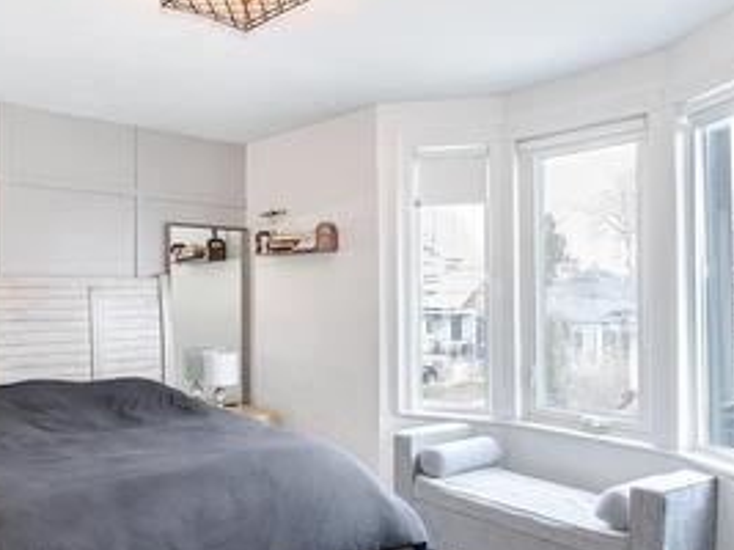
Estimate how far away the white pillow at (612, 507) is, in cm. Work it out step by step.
Edge pixels: (621, 484), (621, 531)
Actual size ≈ 19.0 cm
Size in pixels = 531 − 484 = 47 px
Focal length ≈ 650 px
Distance from the camera = focal length × actual size ÷ size in pixels = 650 × 19.0 ÷ 47 = 262.8 cm
